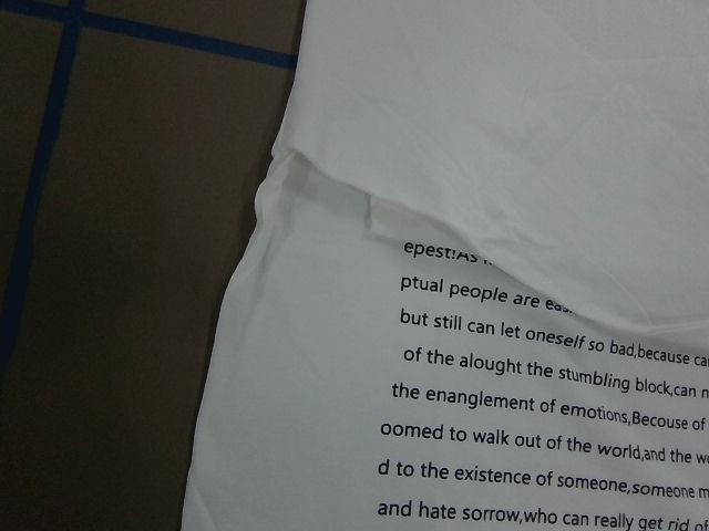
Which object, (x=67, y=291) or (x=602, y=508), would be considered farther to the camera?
(x=602, y=508)

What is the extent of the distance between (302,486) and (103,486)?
10.5cm

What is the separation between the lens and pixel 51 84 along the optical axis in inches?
11.47

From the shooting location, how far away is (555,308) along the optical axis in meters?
0.343

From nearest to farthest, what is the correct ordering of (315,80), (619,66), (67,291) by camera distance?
(67,291), (315,80), (619,66)

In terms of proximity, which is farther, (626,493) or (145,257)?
(626,493)

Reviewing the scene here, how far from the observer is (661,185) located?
0.379m

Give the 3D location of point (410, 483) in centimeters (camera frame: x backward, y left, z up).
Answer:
(-30.2, -3.2, -12.7)

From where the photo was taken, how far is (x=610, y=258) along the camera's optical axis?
359 millimetres

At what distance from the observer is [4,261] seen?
275 mm

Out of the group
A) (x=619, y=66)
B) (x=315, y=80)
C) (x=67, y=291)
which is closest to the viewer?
(x=67, y=291)

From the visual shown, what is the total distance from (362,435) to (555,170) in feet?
0.729

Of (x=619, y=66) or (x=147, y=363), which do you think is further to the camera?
(x=619, y=66)

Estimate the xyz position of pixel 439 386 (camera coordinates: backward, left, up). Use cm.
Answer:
(-31.5, -5.1, -7.2)

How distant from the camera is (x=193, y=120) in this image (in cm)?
30.7

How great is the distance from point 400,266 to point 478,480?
0.138 metres

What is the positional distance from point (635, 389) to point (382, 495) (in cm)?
18.8

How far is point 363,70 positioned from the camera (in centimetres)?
33.6

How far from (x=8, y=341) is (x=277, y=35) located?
236 mm

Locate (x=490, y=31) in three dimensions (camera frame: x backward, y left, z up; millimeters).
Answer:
(-364, -96, 168)

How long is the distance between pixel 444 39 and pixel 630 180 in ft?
0.554

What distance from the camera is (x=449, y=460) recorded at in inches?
12.20

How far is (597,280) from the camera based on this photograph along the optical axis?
1.158ft
